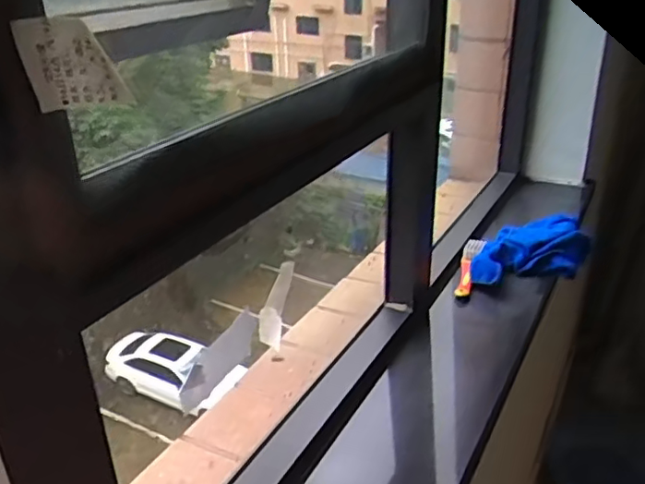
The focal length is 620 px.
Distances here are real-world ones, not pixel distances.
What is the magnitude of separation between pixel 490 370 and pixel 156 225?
2.009 feet

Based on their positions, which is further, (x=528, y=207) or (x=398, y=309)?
(x=528, y=207)

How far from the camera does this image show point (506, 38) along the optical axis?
1394 mm

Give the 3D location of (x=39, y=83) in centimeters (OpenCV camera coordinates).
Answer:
(-12.8, -7.2, 27.9)

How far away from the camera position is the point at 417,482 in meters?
1.18

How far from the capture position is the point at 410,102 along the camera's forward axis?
2.350 feet

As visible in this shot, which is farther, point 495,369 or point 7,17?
point 495,369

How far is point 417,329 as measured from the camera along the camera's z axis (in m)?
0.87

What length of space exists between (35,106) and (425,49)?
19.91 inches

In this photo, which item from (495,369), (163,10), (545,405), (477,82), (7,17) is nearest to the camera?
(7,17)

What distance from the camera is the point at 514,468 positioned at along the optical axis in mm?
2358

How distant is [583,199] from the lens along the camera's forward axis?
133.5 centimetres

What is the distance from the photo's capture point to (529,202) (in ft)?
4.40

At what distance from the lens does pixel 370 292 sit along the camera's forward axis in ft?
3.29

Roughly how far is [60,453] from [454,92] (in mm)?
1122

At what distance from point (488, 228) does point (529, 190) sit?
12.4 cm

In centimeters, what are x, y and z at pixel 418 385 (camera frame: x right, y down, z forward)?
(12.6, 18.9, 81.1)

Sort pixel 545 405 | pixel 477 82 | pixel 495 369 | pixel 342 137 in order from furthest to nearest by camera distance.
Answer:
pixel 545 405 → pixel 477 82 → pixel 495 369 → pixel 342 137

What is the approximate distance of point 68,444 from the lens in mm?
350

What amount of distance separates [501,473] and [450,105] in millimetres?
1585

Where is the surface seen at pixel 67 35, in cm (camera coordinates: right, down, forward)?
(-11.4, -9.3, 27.7)

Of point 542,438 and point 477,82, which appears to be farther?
point 542,438

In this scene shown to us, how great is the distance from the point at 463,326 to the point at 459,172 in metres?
0.66
